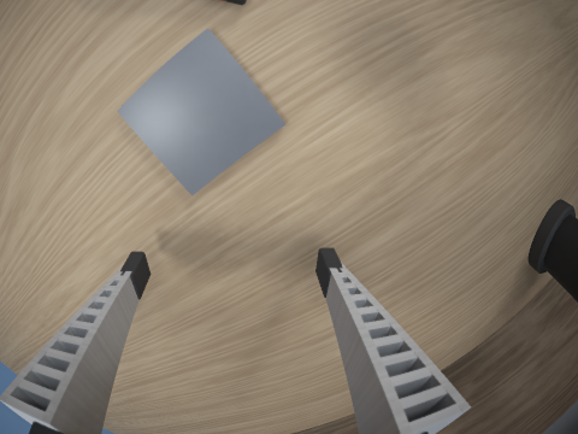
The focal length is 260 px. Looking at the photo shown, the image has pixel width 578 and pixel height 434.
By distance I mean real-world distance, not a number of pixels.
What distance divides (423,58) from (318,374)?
27.5 cm

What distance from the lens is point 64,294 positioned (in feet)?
0.49

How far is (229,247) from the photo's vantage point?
0.494 feet

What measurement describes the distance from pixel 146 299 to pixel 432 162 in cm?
21.1

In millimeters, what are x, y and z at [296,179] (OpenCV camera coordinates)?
(4, -20, 138)

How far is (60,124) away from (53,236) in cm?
7.9

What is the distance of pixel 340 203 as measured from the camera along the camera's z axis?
0.15 metres

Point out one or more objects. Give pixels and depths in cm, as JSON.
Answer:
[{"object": "tile", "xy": [200, 112], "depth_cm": 10.9}]

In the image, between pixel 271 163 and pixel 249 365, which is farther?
pixel 249 365

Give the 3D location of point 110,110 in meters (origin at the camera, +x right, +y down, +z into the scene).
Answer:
(-0.088, -0.055, 0.104)

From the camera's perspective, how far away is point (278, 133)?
12.5cm

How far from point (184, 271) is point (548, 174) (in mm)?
337

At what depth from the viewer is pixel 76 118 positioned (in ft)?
0.33

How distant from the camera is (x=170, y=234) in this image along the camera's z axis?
0.14 metres

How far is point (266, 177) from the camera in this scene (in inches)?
5.31

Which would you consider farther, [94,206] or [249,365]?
[249,365]

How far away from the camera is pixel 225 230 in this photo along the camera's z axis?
0.14 metres
